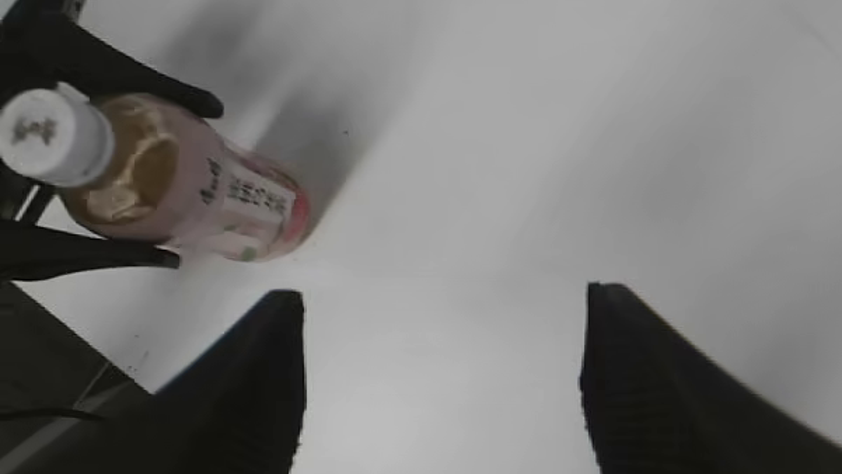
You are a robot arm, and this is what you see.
How much lateral travel brings the tool tip in line with the bottle at <198, 185>? A rough figure will do.
10 cm to the left
How far should the end effector advance along its axis to be level with the bottle at <198, 185>? A rough figure will do.
About 16 cm
